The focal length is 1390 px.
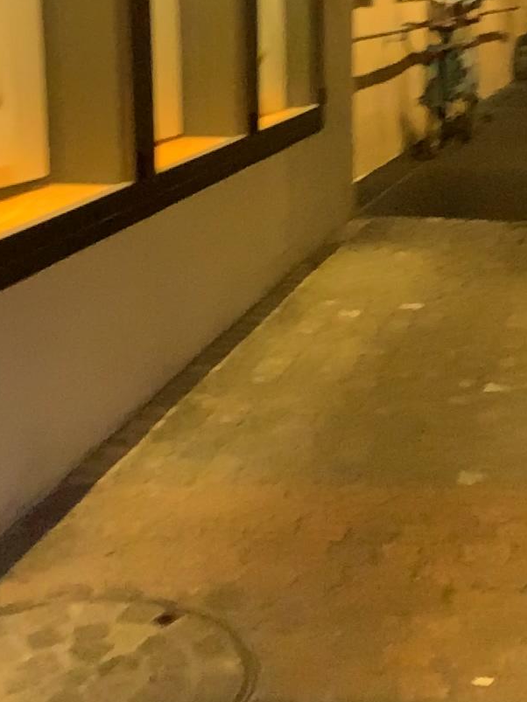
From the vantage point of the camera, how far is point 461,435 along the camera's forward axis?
3795 mm

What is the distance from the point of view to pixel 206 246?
480cm

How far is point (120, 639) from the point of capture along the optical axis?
8.92 ft

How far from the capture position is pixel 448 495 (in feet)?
11.1

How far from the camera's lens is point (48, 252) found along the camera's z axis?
11.4 ft

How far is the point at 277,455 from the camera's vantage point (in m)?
3.66

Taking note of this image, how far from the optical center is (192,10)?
15.3 feet

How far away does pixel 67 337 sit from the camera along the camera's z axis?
3658 mm
